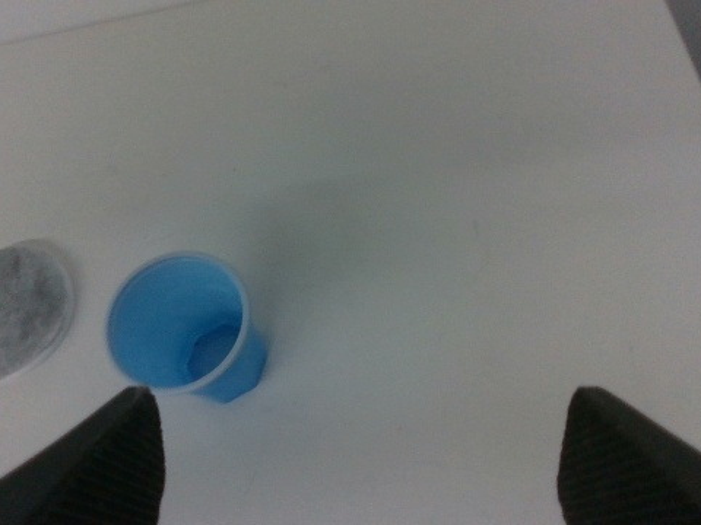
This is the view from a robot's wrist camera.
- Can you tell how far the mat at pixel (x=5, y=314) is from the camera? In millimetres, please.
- Approx. 403 mm.
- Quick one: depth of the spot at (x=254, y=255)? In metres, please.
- Approx. 0.401 m.
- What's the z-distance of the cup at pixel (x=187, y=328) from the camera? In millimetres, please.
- Approx. 361 mm.
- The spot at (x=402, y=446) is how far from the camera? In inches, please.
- Approx. 13.4 in.
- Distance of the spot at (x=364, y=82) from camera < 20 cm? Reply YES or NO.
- NO.
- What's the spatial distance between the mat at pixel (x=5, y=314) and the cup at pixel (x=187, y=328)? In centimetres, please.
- Approx. 13.2 cm.
